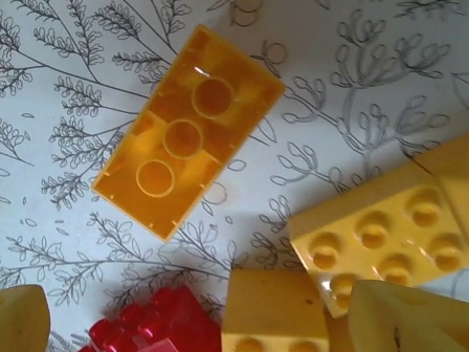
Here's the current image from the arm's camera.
Prompt: If the photo were cut vertically halfway between the smooth boxy yellow brick seen at (272,329) and the orange-yellow brick seen at (392,229), would the orange-yellow brick seen at (392,229) be on the right or left piece?
a) right
b) left
Response: a

Prompt: If the robot grabbed at the view's centre and missed the orange-yellow brick seen at (392,229), on which side of the orange-yellow brick seen at (392,229) did that attempt land, left or right?
a) right
b) left
Response: b

